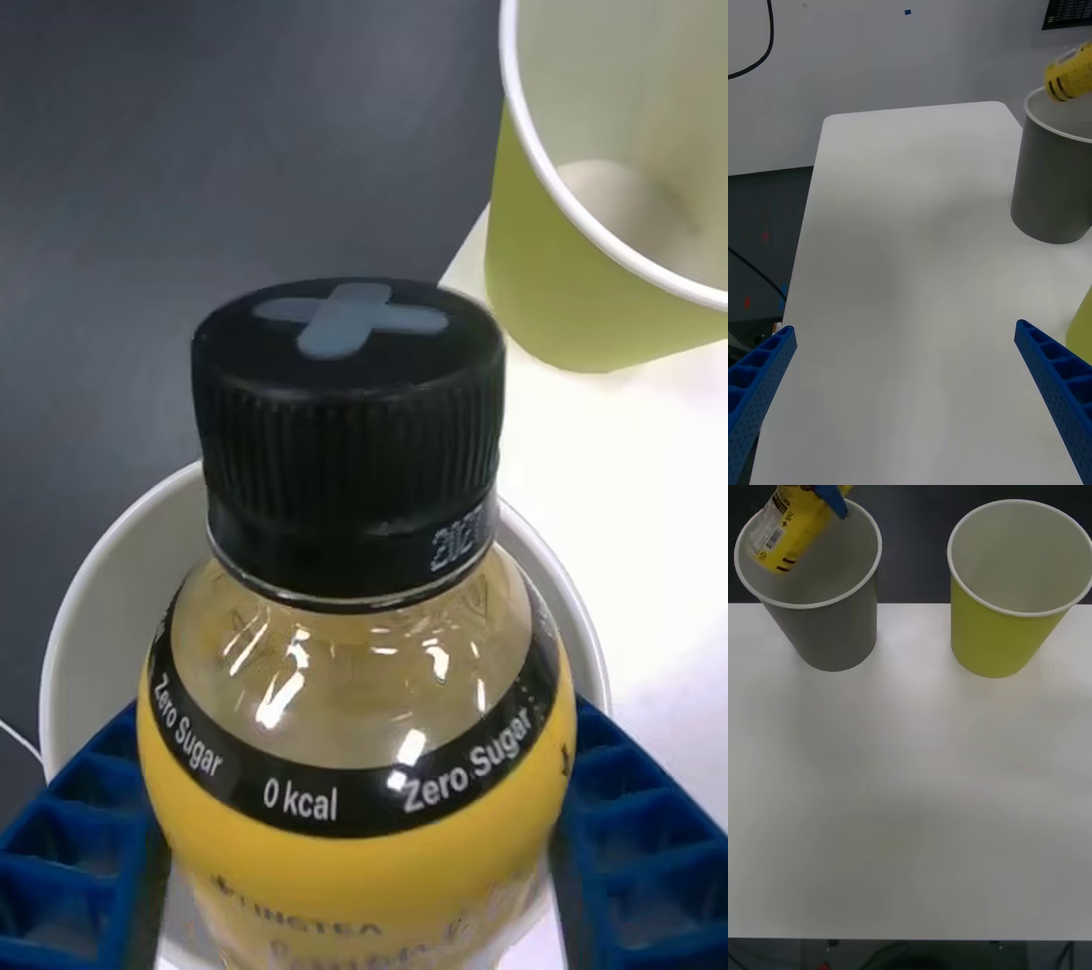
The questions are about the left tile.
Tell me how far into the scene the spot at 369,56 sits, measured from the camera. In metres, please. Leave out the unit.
0.453
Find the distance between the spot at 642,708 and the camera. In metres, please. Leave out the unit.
0.424
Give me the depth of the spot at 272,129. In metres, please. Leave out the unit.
0.457
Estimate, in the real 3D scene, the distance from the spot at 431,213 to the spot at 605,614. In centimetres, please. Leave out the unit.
32.1
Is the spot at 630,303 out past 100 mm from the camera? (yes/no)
Yes.
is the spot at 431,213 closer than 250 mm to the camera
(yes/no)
No.
